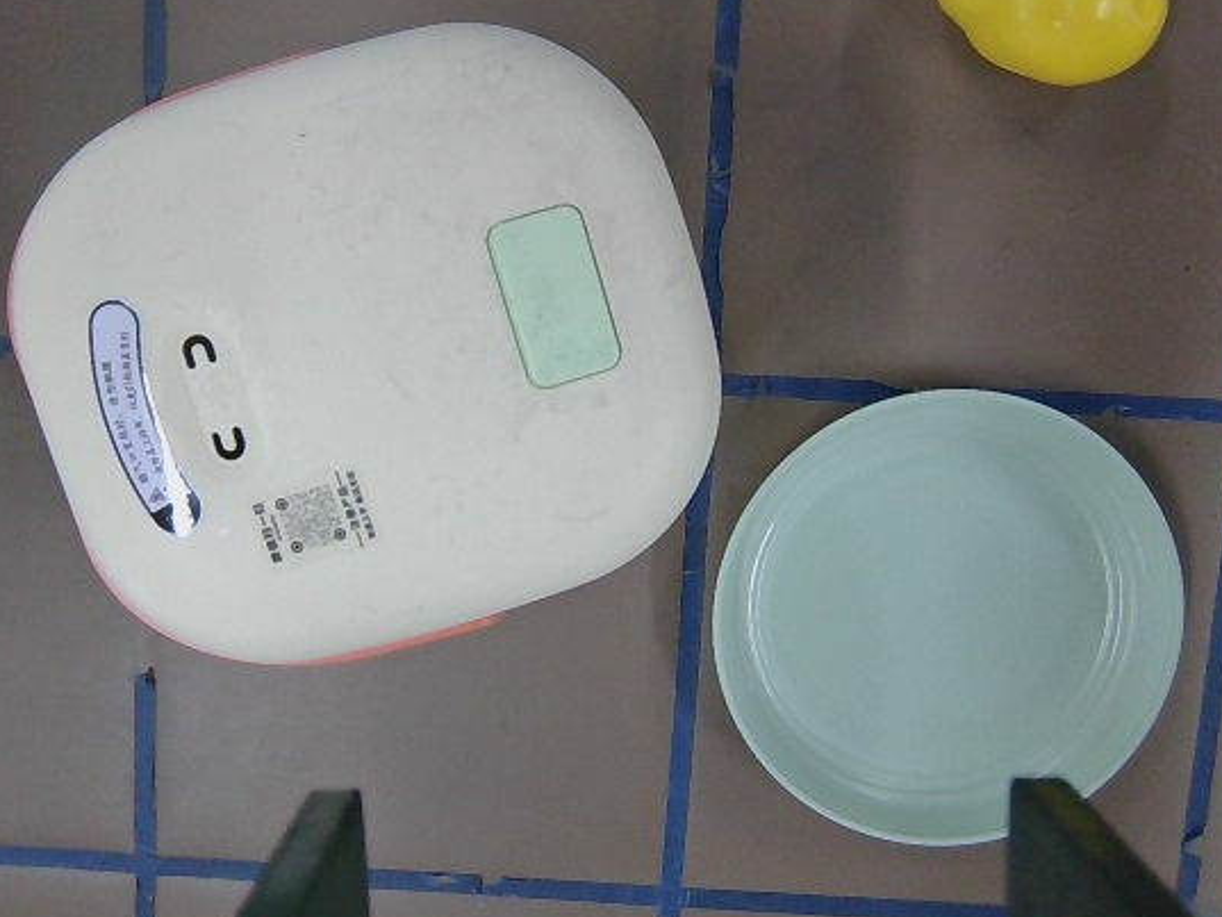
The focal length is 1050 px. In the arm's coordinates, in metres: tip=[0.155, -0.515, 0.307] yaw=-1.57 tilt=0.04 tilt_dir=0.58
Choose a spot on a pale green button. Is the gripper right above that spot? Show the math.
Pale green button: pixel (542, 258)
Where the gripper would land: (647, 514)
Error right in the picture ≈ -0.029 m
Error up in the picture ≈ 0.095 m
Picture right, in the arm's axes = (cos(yaw), sin(yaw)) = (cos(-1.57), sin(-1.57)) = (0.001, -1.000)
Picture up, in the arm's axes = (-sin(yaw), cos(yaw)) = (1.000, 0.001)
Move = error right * picture right + error up * picture up = -0.029 * (0.001, -1.000) + 0.095 * (1.000, 0.001) = (0.095, 0.029) m
New position = tip + move = (0.155, -0.515) + (0.095, 0.029) = (0.250, -0.486) m
Distance to move = sqrt(0.095^2 + 0.029^2) = 0.099 m
Lined up (within 0.02 m)? 0.099 >= 0.02, so no
